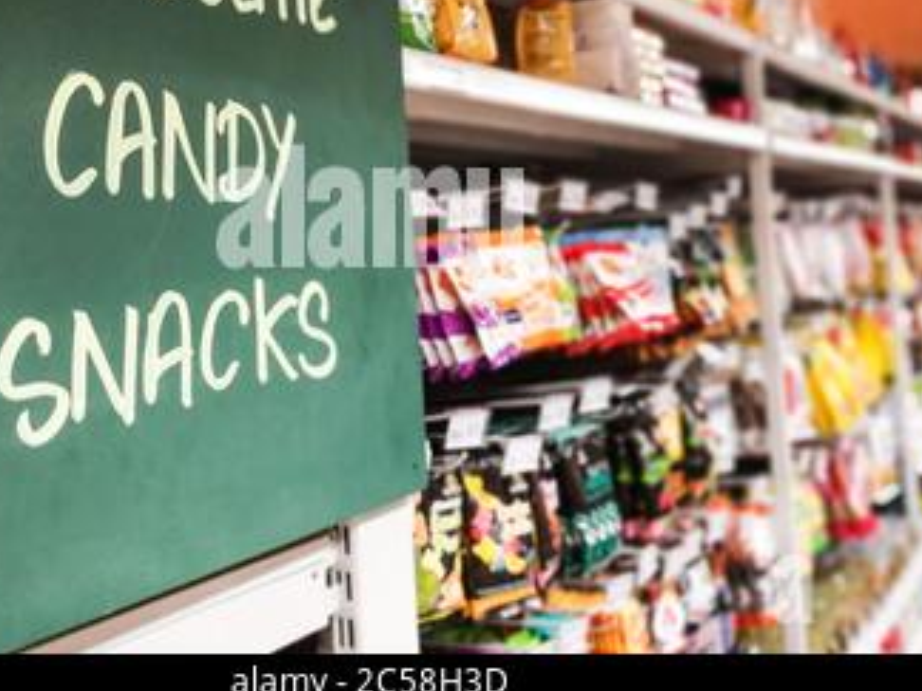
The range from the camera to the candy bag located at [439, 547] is 1.76 m.
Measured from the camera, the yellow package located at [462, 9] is 1.84 m away.
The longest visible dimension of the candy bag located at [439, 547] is 0.18 m.
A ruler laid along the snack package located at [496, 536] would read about 0.20 m.
